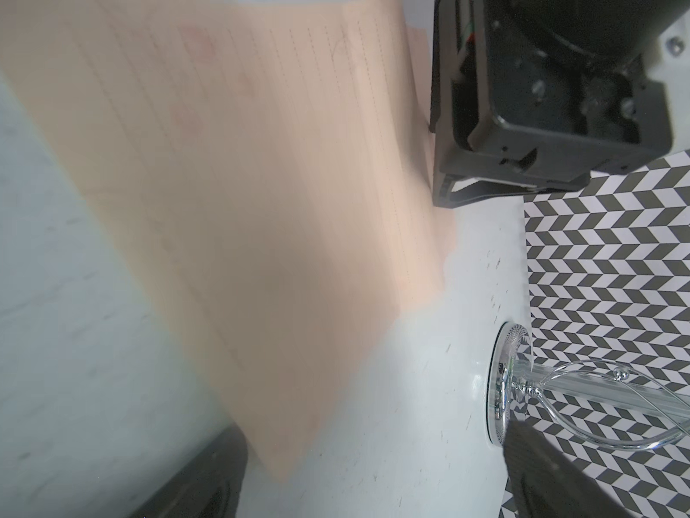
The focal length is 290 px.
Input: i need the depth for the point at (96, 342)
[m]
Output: 0.069
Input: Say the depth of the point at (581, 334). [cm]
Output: 59.5
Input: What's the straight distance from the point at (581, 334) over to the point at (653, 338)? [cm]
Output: 10.1
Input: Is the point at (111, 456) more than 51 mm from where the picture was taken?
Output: yep
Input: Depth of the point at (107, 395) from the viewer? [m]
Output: 0.071
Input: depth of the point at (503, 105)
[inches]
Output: 3.3
